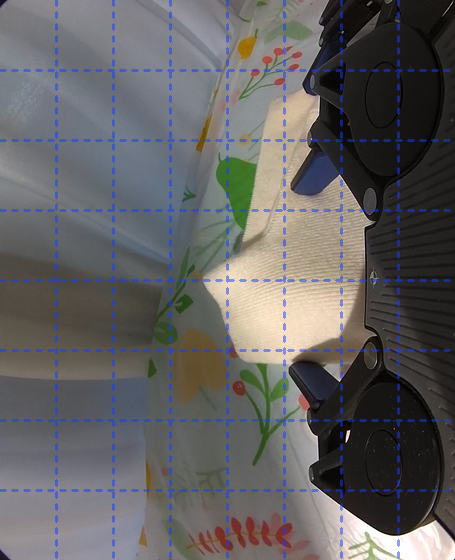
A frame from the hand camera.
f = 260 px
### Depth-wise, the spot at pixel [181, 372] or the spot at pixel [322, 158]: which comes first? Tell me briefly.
Closer: the spot at pixel [322, 158]

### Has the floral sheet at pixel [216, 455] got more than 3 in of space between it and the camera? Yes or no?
Yes

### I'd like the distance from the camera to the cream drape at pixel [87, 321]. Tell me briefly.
Depth: 8.6 in.

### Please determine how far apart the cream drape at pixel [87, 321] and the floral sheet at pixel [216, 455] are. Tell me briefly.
Approximately 6.5 in.

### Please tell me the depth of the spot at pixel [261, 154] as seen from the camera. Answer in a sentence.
Its depth is about 7.2 in.

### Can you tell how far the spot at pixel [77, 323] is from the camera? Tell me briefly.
8.2 in, roughly.

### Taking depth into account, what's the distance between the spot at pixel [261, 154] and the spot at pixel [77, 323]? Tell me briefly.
About 8.5 in, straight-line.

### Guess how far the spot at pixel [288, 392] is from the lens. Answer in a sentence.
I'd estimate 6.1 in.

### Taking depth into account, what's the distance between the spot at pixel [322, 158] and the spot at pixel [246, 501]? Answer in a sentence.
My estimate is 9.0 in.

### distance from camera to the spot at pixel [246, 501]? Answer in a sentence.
It's 5.8 in away.

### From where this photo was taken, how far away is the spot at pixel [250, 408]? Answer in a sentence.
I'd say 6.6 in.

